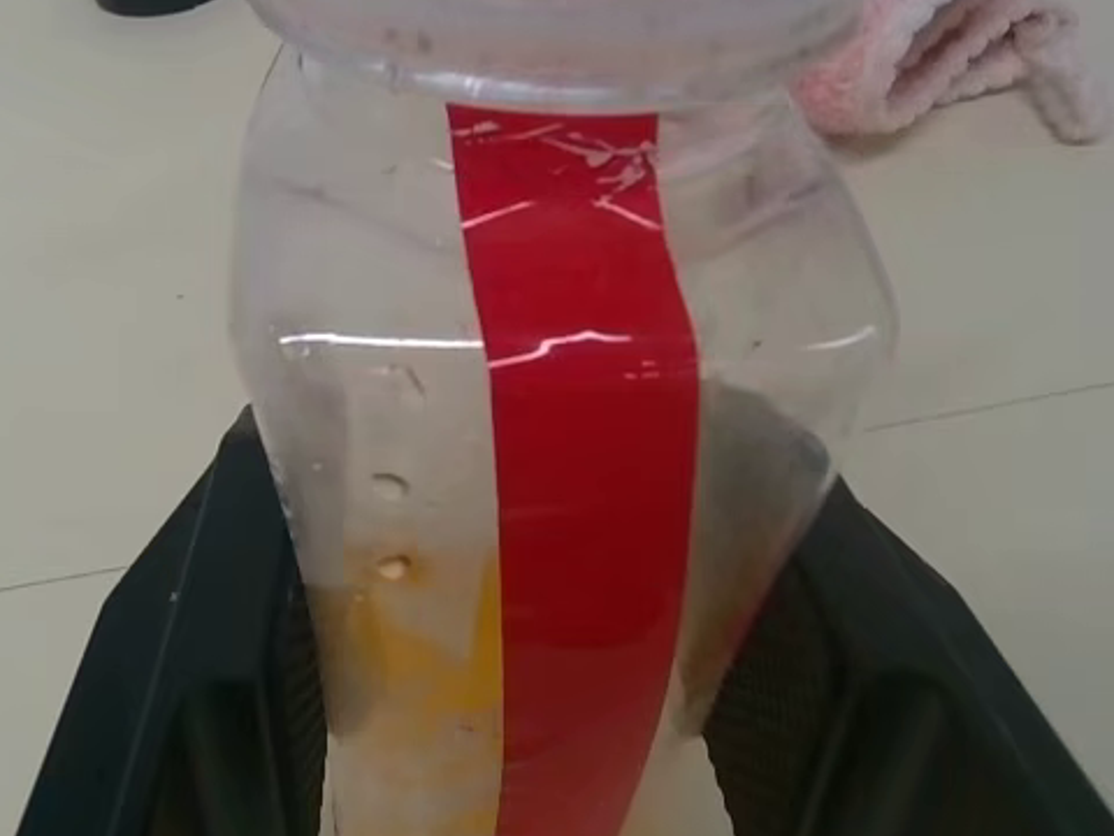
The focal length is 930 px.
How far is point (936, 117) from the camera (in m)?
0.28
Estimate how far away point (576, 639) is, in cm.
6.3
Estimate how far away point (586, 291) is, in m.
0.06
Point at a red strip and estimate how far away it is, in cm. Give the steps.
Pixel: (590, 344)
Opposite edges: (500, 494), (692, 484)
Size in pixels = √((692 − 500)² + (494 − 484)²) = 192 px
Actual size ≈ 1.2 cm
Depth = focal length × actual size ÷ size in pixels = 930 × 1.2 ÷ 192 = 5.8 cm
